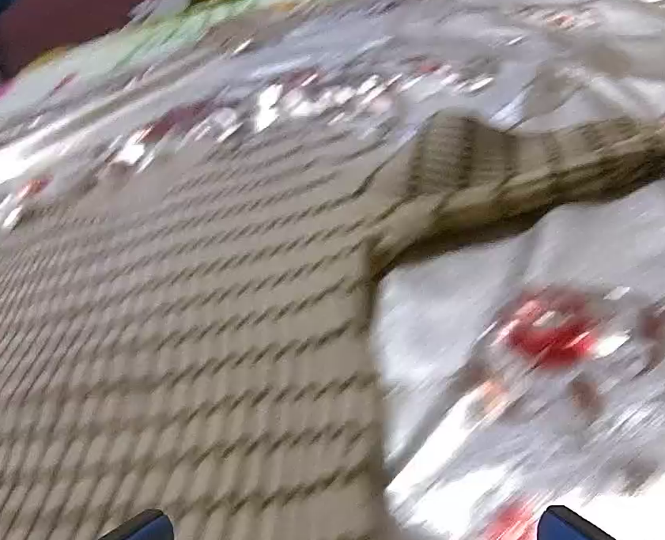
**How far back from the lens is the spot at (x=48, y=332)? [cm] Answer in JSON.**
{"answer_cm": 33}

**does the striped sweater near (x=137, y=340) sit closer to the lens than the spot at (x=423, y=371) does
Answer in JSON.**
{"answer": false}

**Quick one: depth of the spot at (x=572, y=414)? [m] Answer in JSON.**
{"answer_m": 0.20}

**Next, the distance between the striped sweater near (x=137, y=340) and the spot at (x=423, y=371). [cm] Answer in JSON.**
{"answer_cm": 15}

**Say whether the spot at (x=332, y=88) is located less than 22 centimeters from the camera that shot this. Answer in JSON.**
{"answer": false}

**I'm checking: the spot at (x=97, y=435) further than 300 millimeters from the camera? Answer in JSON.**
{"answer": false}

